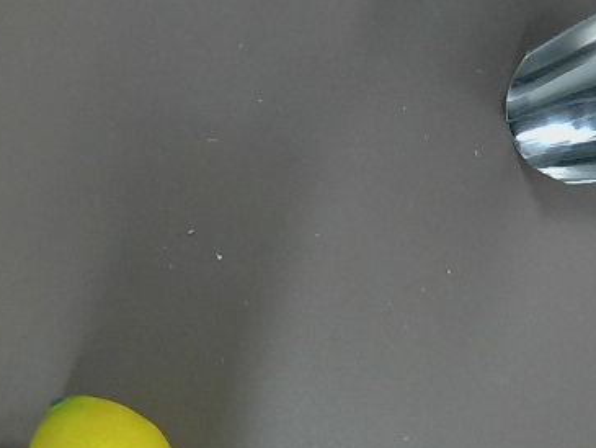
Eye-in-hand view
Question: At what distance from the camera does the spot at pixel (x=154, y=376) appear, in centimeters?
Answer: The camera is 39.2 centimeters from the spot at pixel (x=154, y=376).

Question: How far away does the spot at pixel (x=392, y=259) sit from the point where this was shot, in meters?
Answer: Its depth is about 0.387 meters.

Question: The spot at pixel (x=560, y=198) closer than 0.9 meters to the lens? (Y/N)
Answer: Y

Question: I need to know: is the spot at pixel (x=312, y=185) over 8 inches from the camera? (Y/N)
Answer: Y

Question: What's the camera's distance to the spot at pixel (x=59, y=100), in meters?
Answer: 0.393 meters from the camera.

